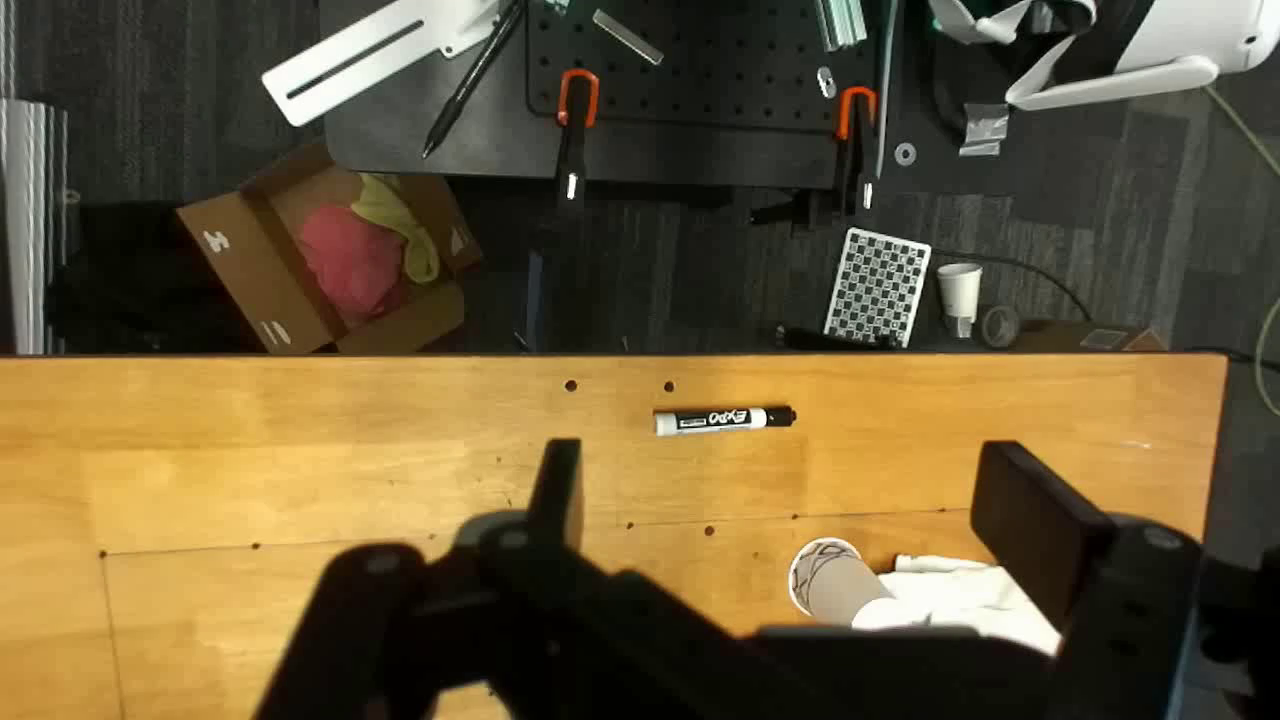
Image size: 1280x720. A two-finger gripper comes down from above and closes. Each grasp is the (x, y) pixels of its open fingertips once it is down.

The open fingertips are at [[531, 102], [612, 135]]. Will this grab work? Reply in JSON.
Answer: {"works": true}

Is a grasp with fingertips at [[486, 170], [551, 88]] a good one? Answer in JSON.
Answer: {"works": false, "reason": "misses"}

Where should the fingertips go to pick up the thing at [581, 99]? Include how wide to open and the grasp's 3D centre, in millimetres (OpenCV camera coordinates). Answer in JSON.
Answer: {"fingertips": [[546, 139], [594, 148]], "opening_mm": 39, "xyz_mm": [-57, -176, 588]}

